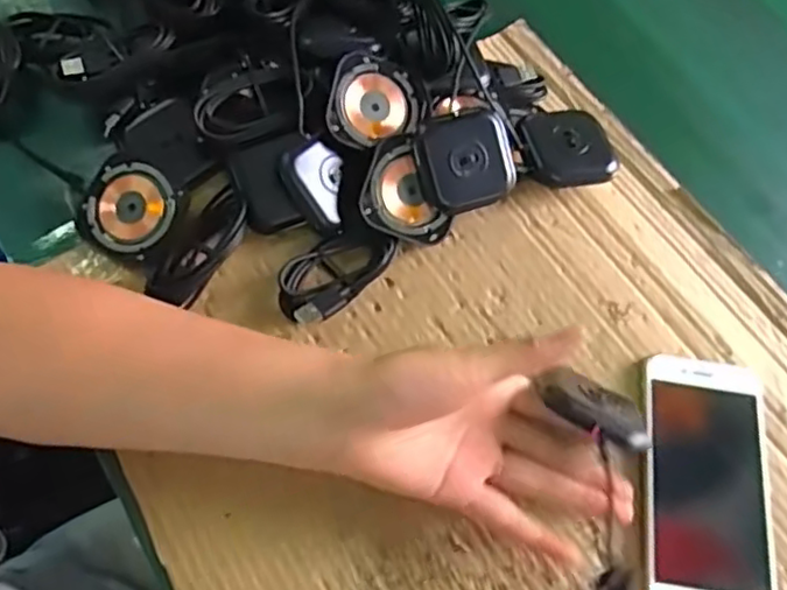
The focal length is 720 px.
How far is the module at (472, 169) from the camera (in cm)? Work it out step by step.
Edge pixels: (449, 115), (471, 212)
Physical size ≈ 6.1 cm
Apparent size = √((471 − 449)² + (212 − 115)²) = 99 px
Distance = focal length × physical size / apparent size = 720 × 6.1 / 99 = 44.4 cm
